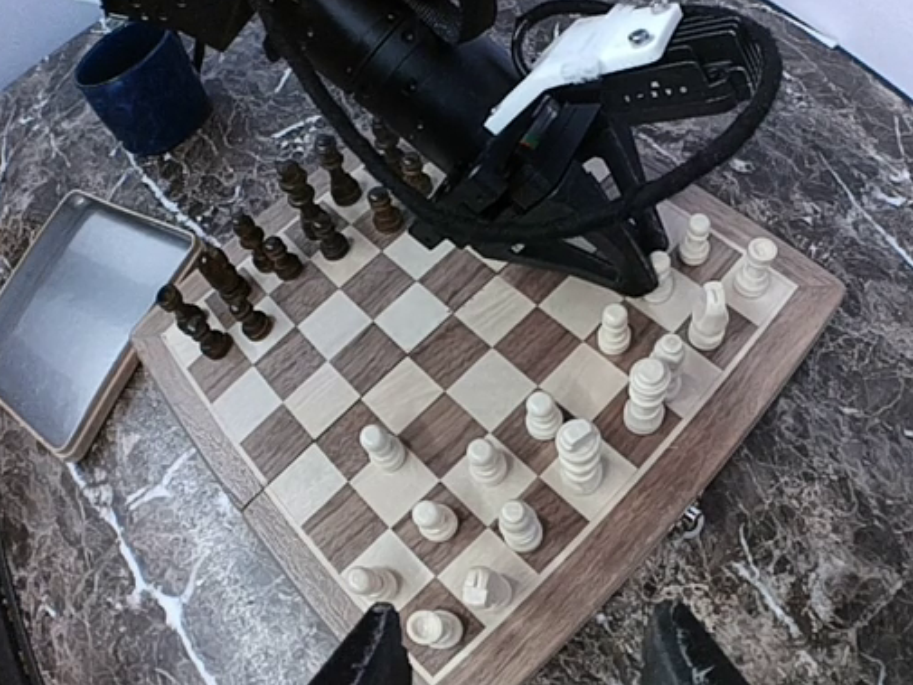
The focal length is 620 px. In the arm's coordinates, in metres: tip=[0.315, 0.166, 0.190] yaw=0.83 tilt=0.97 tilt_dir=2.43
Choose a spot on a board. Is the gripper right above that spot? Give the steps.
Board: at (429, 344)
Going straight down, the gripper lands at: (546, 636)
Gap right in the picture ≈ -0.054 m
Gap up in the picture ≈ 0.135 m
Picture right, in the arm's axes = (cos(yaw), sin(yaw)) = (cos(0.83), sin(0.83)) = (0.675, 0.738)
Picture up, in the arm's axes = (-sin(yaw), cos(yaw)) = (-0.738, 0.675)
Move = gap right × picture right + gap up × picture up = -0.054 × (0.675, 0.738) + 0.135 × (-0.738, 0.675) = (-0.136, 0.051) m
Target = tip + move = (0.315, 0.166) + (-0.136, 0.051) = (0.179, 0.217) m
Length of the move = √((-0.136)² + 0.051²) = 0.145 m
Lined up (within 0.02 m)? 0.145 ≥ 0.02, so no
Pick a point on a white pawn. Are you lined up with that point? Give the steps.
White pawn: at (711, 317)
Going straight down, the gripper lands at: (546, 636)
Gap right in the picture ≈ 0.074 m
Gap up in the picture ≈ 0.127 m
Picture right, in the arm's axes = (cos(yaw), sin(yaw)) = (cos(0.83), sin(0.83)) = (0.675, 0.738)
Picture up, in the arm's axes = (-sin(yaw), cos(yaw)) = (-0.738, 0.675)
Move = gap right × picture right + gap up × picture up = 0.074 × (0.675, 0.738) + 0.127 × (-0.738, 0.675) = (-0.044, 0.140) m
Target = tip + move = (0.315, 0.166) + (-0.044, 0.140) = (0.271, 0.306) m
Length of the move = √((-0.044)² + 0.140²) = 0.147 m
Lined up (within 0.02 m)? 0.147 ≥ 0.02, so no
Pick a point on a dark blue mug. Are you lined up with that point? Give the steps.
Dark blue mug: at (140, 82)
Going straight down, the gripper lands at: (546, 636)
Gap right in the picture ≈ -0.282 m
Gap up in the picture ≈ 0.328 m
Picture right, in the arm's axes = (cos(yaw), sin(yaw)) = (cos(0.83), sin(0.83)) = (0.675, 0.738)
Picture up, in the arm's axes = (-sin(yaw), cos(yaw)) = (-0.738, 0.675)
Move = gap right × picture right + gap up × picture up = -0.282 × (0.675, 0.738) + 0.328 × (-0.738, 0.675) = (-0.432, 0.013) m
Target = tip + move = (0.315, 0.166) + (-0.432, 0.013) = (-0.117, 0.179) m
Length of the move = √((-0.432)² + 0.013²) = 0.432 m
Lined up (within 0.02 m)? 0.432 ≥ 0.02, so no
